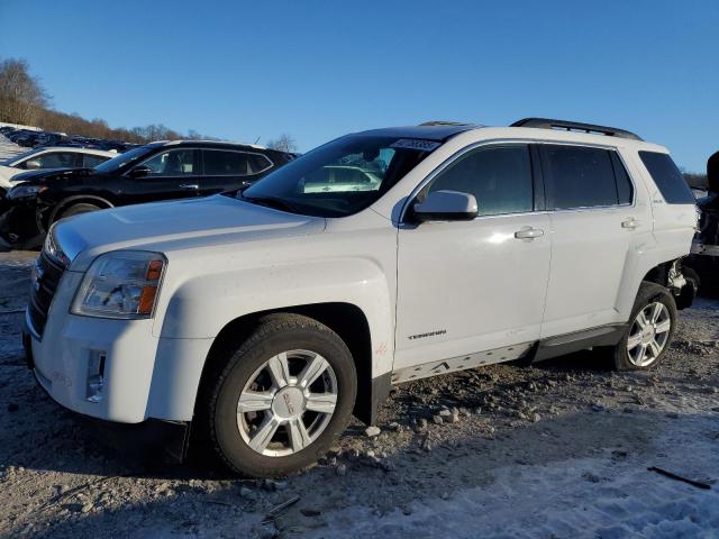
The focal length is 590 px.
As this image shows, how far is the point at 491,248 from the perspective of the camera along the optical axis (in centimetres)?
361

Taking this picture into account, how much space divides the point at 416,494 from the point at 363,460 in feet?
1.37

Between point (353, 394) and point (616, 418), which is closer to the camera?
point (353, 394)

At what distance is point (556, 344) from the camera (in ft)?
13.7

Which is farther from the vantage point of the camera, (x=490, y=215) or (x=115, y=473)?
(x=490, y=215)

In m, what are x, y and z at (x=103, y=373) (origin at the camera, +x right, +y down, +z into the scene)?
(-1.13, 0.46, 2.62)

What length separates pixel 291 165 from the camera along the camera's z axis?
4398mm

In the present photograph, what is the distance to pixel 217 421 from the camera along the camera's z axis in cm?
278

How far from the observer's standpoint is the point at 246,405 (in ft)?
9.43

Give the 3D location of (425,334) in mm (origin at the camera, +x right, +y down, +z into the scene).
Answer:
(379, 373, 3420)

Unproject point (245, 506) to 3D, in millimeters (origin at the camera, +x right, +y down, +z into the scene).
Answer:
(-535, 1115, 2783)

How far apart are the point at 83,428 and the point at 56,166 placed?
9.95 m

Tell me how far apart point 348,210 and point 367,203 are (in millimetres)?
115

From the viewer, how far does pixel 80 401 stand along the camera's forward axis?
268 cm

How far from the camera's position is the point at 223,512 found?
273cm

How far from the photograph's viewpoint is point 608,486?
3088 mm

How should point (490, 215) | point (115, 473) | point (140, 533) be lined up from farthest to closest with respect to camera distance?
point (490, 215) → point (115, 473) → point (140, 533)

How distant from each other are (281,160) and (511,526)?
7.93 metres

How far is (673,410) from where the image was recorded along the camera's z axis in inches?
166

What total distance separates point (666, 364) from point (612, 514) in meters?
2.98

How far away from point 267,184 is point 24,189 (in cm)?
593

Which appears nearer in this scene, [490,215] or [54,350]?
[54,350]

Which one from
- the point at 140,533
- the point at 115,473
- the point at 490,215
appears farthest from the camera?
the point at 490,215
